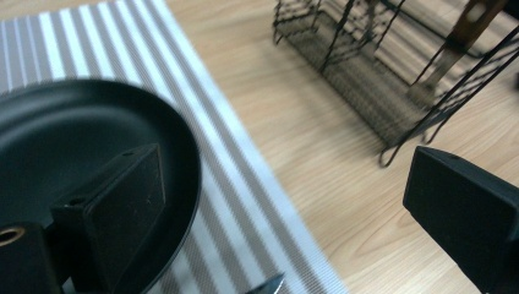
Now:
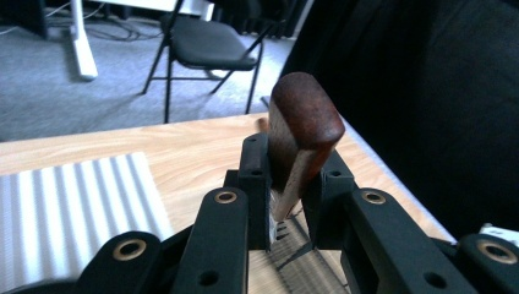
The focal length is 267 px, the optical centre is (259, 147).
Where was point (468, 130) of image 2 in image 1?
out of view
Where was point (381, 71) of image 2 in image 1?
out of view
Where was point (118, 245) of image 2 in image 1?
on the gripper
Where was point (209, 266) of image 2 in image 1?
on the gripper
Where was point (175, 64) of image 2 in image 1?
out of view
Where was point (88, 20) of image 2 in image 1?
out of view
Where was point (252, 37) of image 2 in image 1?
out of view
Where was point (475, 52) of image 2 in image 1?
out of view
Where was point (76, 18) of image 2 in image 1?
out of view
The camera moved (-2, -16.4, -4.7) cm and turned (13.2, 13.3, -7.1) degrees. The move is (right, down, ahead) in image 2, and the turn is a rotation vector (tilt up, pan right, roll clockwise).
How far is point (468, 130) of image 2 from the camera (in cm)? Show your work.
In image 1: out of view, so can't triangulate
Estimated depth ≈ 112.9 cm
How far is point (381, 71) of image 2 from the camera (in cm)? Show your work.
In image 1: out of view, so can't triangulate
Estimated depth ≈ 140.9 cm
